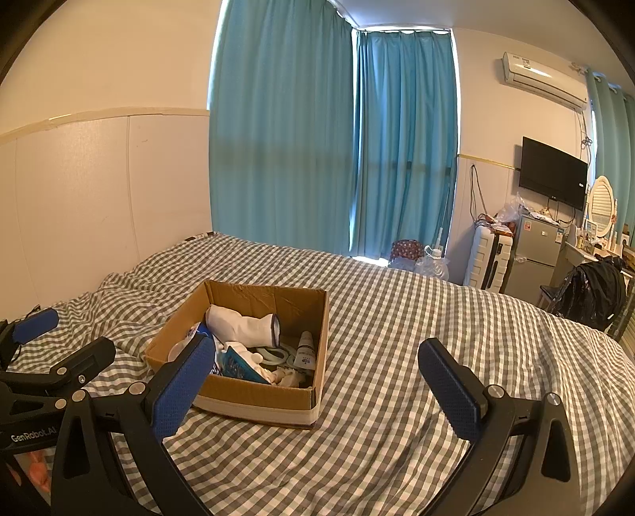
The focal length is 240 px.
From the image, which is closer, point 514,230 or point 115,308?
point 115,308

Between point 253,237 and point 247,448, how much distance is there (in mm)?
1091

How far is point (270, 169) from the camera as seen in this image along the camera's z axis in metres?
1.20

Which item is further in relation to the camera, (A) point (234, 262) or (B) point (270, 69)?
(B) point (270, 69)

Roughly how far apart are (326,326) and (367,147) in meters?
2.16

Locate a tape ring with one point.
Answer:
(272, 353)

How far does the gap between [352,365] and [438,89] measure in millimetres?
2340

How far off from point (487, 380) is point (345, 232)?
207.9 cm

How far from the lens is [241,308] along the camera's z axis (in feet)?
1.33

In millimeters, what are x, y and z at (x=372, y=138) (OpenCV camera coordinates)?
(514, -1188, 2017)

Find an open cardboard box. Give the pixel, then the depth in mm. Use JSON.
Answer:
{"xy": [254, 390], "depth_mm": 224}

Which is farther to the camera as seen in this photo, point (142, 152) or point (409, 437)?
point (142, 152)

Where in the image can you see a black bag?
(595, 293)

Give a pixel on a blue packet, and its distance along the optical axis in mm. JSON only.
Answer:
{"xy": [234, 364], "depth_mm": 306}

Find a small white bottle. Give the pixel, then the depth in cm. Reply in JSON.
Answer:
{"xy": [305, 353], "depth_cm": 34.1}

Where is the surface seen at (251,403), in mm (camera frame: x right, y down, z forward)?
(-73, 154, 238)

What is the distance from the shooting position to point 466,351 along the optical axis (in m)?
0.34

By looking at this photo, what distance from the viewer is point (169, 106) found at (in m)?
0.58

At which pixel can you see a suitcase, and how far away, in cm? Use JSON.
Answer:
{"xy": [488, 261], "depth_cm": 142.4}

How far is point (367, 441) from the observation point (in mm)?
244

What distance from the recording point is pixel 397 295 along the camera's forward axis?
51.2 cm

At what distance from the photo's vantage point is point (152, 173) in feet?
2.00

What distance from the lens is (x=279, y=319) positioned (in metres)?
0.41
